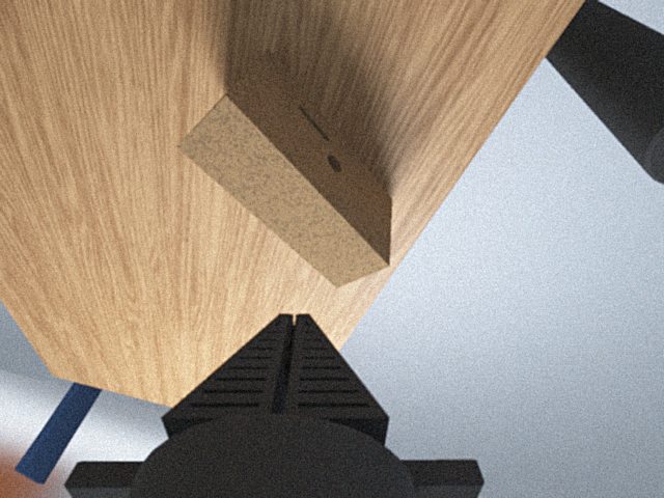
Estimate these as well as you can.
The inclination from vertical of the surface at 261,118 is 0 degrees.
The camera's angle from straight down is 46 degrees.
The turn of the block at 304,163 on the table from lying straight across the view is 50 degrees.
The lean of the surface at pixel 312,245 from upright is 90 degrees.
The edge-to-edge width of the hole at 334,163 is 0.020 m.
